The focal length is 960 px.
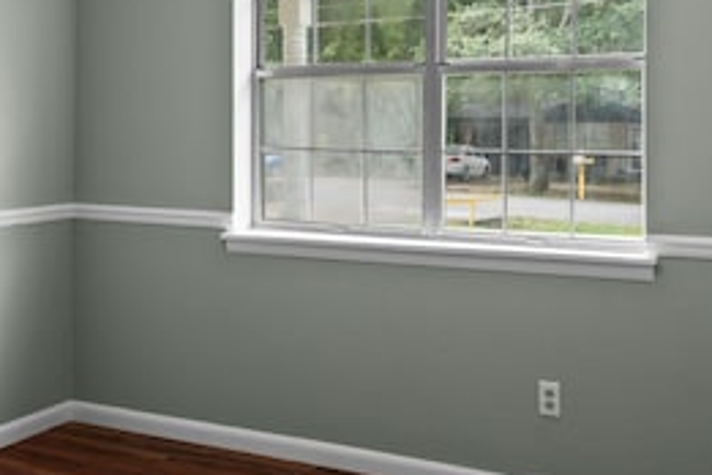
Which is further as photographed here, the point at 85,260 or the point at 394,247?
the point at 85,260

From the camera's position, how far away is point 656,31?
10.7 ft

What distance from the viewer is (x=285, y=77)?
13.5 feet

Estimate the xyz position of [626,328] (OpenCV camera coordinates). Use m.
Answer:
(0.92, 0.30, 3.39)

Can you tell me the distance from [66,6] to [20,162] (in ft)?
2.48

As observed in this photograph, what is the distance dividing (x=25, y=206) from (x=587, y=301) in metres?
2.38

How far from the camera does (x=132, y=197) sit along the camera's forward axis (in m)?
4.29

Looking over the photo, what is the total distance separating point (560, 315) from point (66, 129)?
2.34 m

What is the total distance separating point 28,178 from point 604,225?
2.41 meters

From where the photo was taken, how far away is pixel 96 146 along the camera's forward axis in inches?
171

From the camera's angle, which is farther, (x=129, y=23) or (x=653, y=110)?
(x=129, y=23)

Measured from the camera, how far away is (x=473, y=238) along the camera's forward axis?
12.3ft

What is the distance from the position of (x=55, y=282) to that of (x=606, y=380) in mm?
2420

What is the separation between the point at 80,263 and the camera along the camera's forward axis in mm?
4436

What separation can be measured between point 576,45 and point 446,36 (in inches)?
20.9

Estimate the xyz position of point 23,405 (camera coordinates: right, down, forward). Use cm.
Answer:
(-145, 72, 424)

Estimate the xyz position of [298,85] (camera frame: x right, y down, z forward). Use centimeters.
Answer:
(-25, -66, 411)

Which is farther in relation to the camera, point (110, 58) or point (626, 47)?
point (110, 58)

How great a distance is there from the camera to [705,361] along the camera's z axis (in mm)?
3286

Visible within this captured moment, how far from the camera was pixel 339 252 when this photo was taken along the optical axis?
3862 millimetres

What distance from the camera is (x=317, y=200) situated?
4.11 metres
